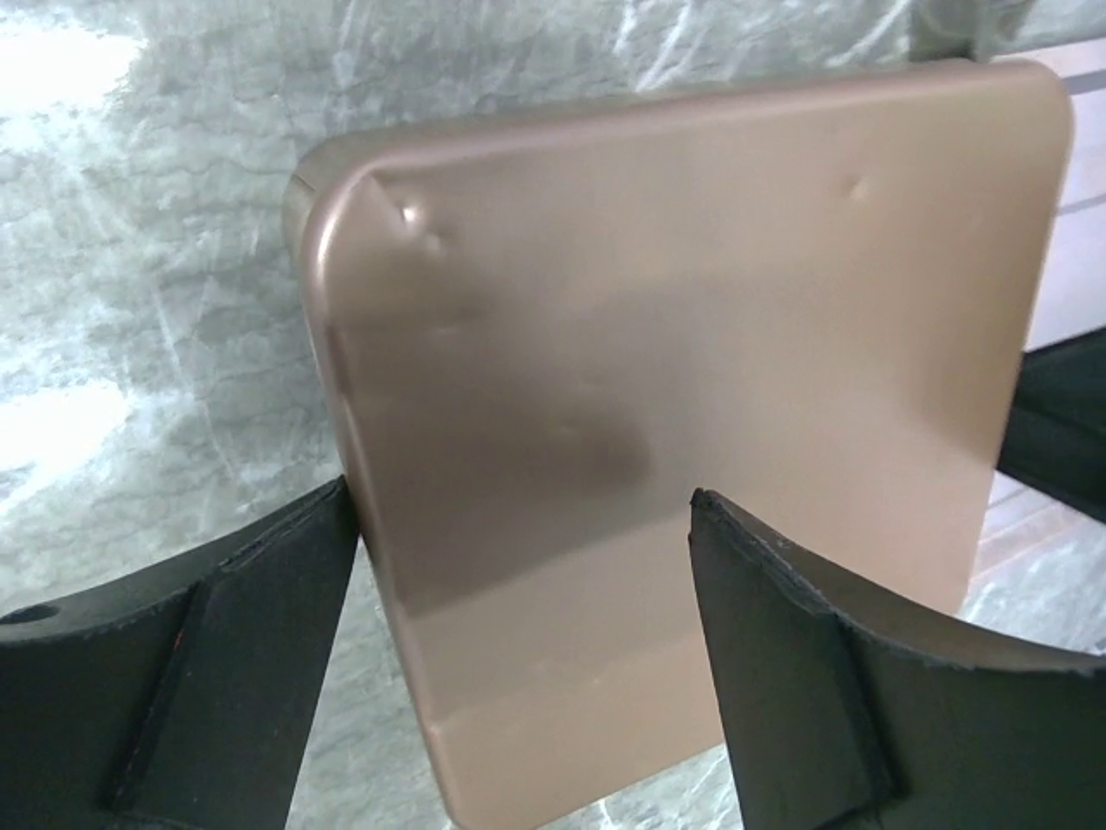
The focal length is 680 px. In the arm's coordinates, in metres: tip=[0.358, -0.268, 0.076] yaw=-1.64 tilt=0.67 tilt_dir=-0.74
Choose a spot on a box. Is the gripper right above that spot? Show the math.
Box: pixel (692, 329)
Spot straight below the gripper: (523, 499)
Error right in the image ≈ 0.031 m
Error up in the image ≈ 0.038 m
Image right, in the arm's axes = (cos(yaw), sin(yaw)) = (cos(-1.64), sin(-1.64)) = (-0.069, -0.998)
Image up, in the arm's axes = (-sin(yaw), cos(yaw)) = (0.998, -0.069)
Move = error right × image right + error up × image up = 0.031 × (-0.069, -0.998) + 0.038 × (0.998, -0.069) = (0.036, -0.034) m
Target = tip + move = (0.358, -0.268) + (0.036, -0.034) = (0.394, -0.302) m
Distance to move = √(0.036² + (-0.034)²) = 0.050 m
Lined up (within 0.02 m)? 0.050 ≥ 0.02, so no
